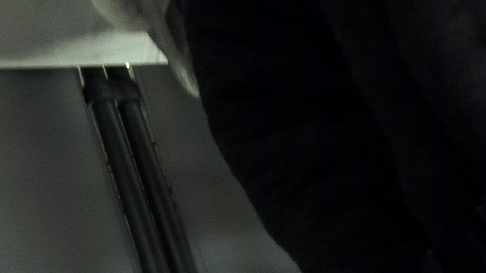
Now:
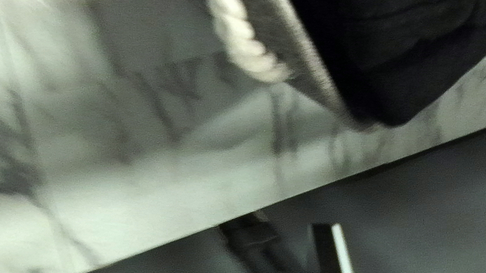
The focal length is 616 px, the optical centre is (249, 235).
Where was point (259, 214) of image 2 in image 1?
[128, 70]
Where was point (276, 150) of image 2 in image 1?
hidden
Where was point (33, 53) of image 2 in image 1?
out of view
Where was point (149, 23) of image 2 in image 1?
out of view
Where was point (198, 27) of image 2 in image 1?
out of view
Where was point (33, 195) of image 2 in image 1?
out of view
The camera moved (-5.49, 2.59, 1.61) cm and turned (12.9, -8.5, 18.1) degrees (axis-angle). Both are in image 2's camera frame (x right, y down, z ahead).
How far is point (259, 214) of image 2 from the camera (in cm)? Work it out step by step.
In image 1: (128, 70)
Lens distortion: small
With the camera's turn undone = (128, 70) rotated by (-12.9, 8.5, -18.1) degrees = (200, 242)
Parallax in x = 200 - 259 = -59 px
Pixels from centre = 200 - 249 = -49 px
Depth = (focal length · move right - pixels from centre · move ahead) / parallax = (616 · (-5.49) - (-49) · 1.61) / (-59) = (-3381.84 - (-78.89)) / (-59) = -3302.95 / (-59) = 56.0 cm
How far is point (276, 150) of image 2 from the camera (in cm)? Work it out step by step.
In image 1: hidden, so can't triangulate
Estimated depth ≈ 50.5 cm
